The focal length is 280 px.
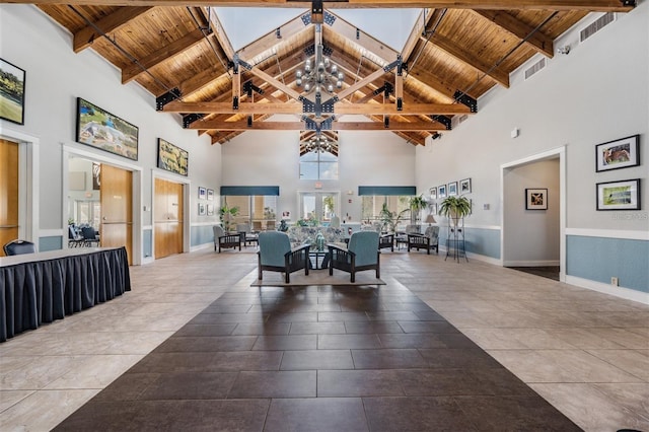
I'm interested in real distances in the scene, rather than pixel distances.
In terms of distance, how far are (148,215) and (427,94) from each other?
8186 mm

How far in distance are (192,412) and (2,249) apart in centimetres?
403

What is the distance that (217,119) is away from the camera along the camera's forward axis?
9.24 meters

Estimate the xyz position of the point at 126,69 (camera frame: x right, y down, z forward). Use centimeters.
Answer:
(-402, -297, 575)

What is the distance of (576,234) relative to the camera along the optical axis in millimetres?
4449

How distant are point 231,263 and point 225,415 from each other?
5.49 m

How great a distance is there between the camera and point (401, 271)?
18.9ft

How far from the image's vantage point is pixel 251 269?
5.96 m

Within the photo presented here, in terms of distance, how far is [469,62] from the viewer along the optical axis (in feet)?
19.1

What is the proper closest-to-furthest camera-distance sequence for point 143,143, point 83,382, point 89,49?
point 83,382 < point 89,49 < point 143,143

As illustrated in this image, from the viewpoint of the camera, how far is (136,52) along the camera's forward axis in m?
5.54

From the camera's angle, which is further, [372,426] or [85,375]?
[85,375]

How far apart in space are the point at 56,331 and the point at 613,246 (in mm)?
6698

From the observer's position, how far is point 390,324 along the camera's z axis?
2.92m

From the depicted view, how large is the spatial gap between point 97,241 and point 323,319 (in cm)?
767

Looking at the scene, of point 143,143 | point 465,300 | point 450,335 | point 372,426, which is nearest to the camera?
point 372,426

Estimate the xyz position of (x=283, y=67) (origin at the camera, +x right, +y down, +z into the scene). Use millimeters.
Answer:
(-1242, -4494, 8570)

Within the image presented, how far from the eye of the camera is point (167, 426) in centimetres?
151

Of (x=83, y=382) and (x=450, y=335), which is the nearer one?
(x=83, y=382)

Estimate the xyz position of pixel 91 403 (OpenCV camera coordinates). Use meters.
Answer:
(-1.39, 1.12, 1.70)

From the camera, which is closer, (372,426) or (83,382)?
(372,426)

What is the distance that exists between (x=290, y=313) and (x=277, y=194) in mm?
9094

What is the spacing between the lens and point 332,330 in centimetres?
275
